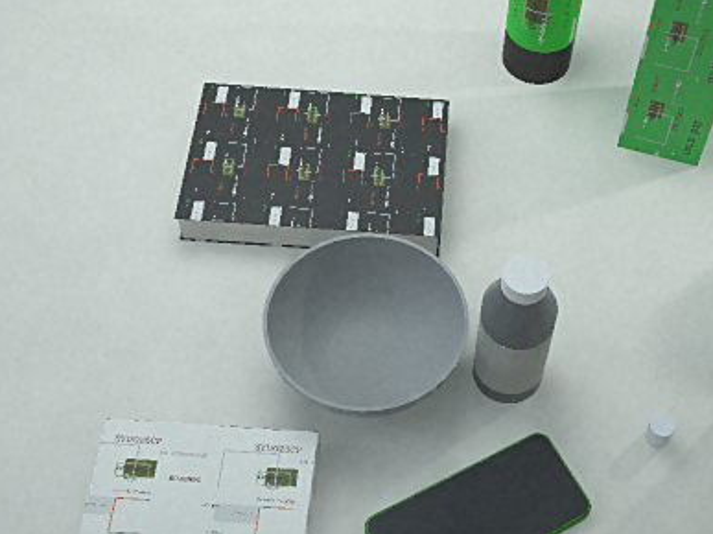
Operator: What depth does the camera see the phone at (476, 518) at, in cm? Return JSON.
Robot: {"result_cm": 78.3}
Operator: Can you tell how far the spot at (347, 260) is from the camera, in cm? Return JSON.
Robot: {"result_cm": 86.6}
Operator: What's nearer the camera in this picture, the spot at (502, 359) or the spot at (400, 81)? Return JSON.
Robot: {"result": "spot at (502, 359)"}
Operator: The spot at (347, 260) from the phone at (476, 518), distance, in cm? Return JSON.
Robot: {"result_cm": 20.9}
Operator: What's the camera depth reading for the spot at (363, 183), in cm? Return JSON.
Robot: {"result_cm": 91.0}
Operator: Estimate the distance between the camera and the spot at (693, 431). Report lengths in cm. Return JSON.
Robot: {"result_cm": 82.2}
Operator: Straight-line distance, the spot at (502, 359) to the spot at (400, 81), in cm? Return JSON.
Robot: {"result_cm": 31.5}
